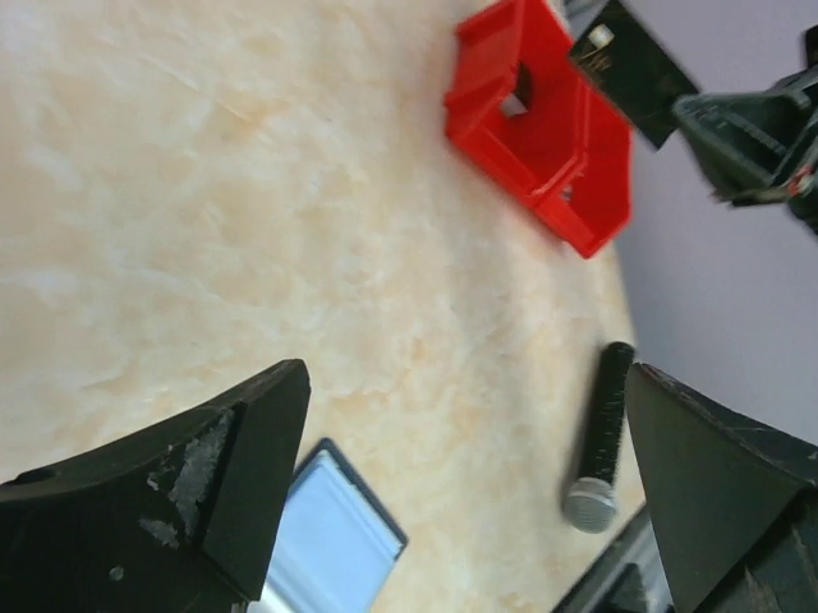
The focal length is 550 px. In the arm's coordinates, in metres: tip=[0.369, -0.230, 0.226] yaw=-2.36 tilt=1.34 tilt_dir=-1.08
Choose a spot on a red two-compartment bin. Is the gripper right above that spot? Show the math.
Red two-compartment bin: pixel (554, 152)
Where the gripper would land: (141, 429)
Error right in the image: about 0.305 m
Error up in the image: about 0.290 m
Image right, in the arm's axes = (cos(yaw), sin(yaw)) = (cos(-2.36), sin(-2.36)) = (-0.710, -0.704)
Image up, in the arm's axes = (-sin(yaw), cos(yaw)) = (0.704, -0.710)
Move = error right * image right + error up * image up = 0.305 * (-0.710, -0.704) + 0.290 * (0.704, -0.710) = (-0.012, -0.421) m
Target = tip + move = (0.369, -0.230) + (-0.012, -0.421) = (0.357, -0.651) m
Distance to move = sqrt((-0.012)^2 + (-0.421)^2) = 0.421 m
Lined up (within 0.02 m)? 0.421 >= 0.02, so no
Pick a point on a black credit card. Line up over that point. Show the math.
Black credit card: pixel (624, 63)
Where the gripper would land: (141, 429)
Error right in the image: about 0.156 m
Error up in the image: about 0.218 m
Image right, in the arm's axes = (cos(yaw), sin(yaw)) = (cos(-2.36), sin(-2.36)) = (-0.710, -0.704)
Image up, in the arm's axes = (-sin(yaw), cos(yaw)) = (0.704, -0.710)
Move = error right * image right + error up * image up = 0.156 * (-0.710, -0.704) + 0.218 * (0.704, -0.710) = (0.043, -0.265) m
Target = tip + move = (0.369, -0.230) + (0.043, -0.265) = (0.412, -0.495) m
Distance to move = sqrt(0.043^2 + (-0.265)^2) = 0.268 m
Lined up before the move (within 0.02 m)? 0.268 >= 0.02, so no
